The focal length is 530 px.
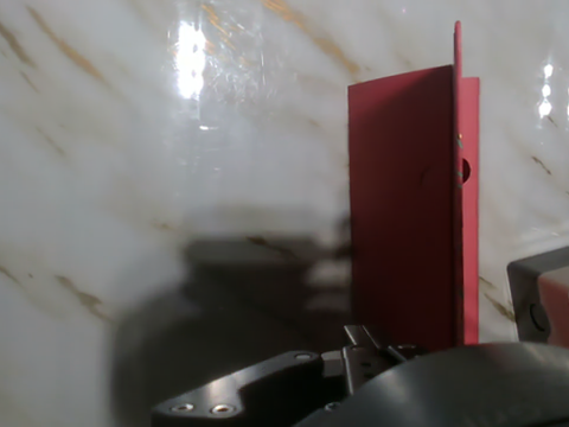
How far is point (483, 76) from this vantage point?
0.429 m

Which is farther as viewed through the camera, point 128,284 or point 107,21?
point 128,284

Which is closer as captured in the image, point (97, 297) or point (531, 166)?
point (97, 297)

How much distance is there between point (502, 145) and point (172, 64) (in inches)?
10.54

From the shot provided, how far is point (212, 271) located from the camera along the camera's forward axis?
418 mm

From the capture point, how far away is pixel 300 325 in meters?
0.434

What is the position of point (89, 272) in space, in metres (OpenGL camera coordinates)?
(-0.148, -0.045, -0.406)

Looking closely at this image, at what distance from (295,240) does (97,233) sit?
0.498 feet

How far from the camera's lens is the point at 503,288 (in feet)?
1.494

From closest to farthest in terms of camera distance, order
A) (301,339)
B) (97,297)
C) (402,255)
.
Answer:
1. (402,255)
2. (97,297)
3. (301,339)

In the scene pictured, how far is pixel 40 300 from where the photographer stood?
404mm

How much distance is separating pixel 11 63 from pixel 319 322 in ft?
0.989

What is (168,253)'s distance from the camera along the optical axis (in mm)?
412

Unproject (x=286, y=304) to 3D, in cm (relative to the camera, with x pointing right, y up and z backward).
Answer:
(0.1, -7.3, -43.0)

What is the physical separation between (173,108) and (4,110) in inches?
4.73

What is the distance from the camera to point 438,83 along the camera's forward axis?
0.322 m

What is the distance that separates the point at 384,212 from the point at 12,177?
27.3 cm

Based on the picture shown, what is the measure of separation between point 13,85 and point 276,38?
194mm

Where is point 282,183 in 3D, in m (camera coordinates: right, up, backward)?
(-0.001, 0.024, -0.417)

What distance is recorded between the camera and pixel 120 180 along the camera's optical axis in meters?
0.400

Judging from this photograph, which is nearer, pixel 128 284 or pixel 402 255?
pixel 402 255

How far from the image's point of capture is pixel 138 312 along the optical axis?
1.360 ft

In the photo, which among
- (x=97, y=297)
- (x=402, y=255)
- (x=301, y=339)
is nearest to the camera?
(x=402, y=255)
